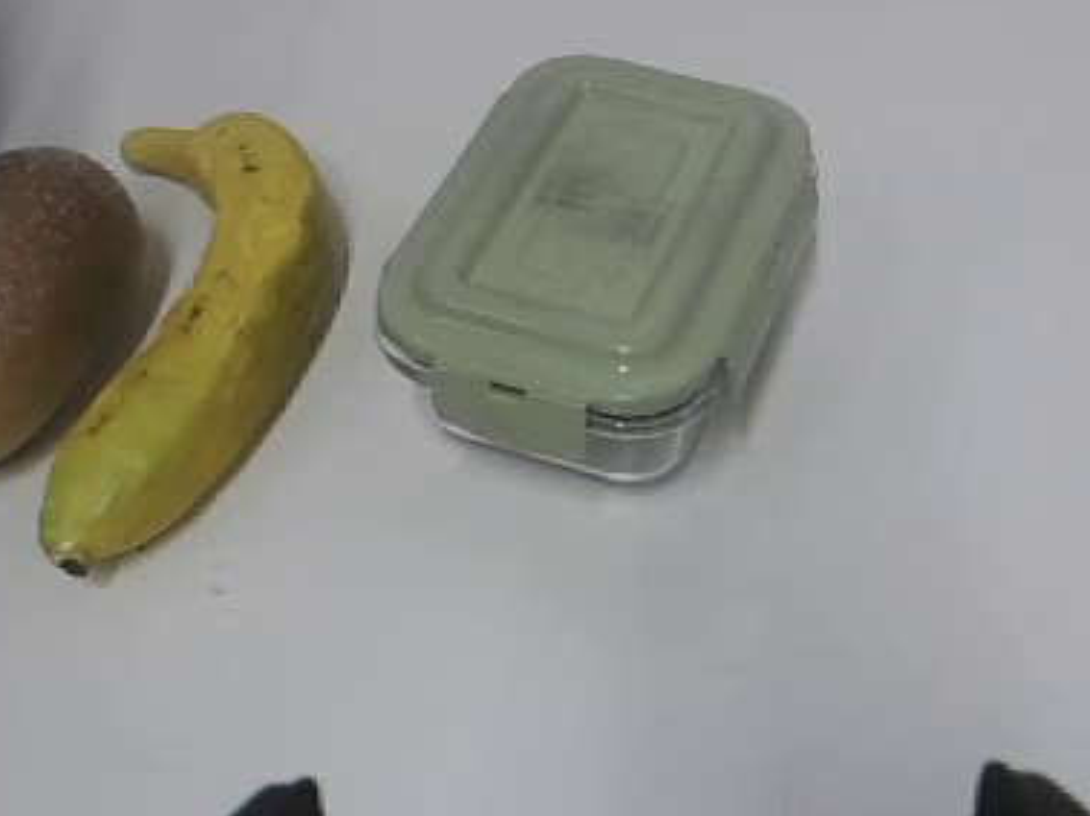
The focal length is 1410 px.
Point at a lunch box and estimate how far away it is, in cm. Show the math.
Location: (595, 260)
Edge pixels: (442, 181), (769, 345)
Size in pixels = √((769 - 442)² + (345 - 181)²) = 366 px
Actual size ≈ 11.1 cm
Distance from the camera = focal length · actual size / size in pixels = 1410 · 11.1 / 366 = 42.8 cm
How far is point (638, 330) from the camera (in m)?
0.39
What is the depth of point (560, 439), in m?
0.40
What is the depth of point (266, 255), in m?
0.44
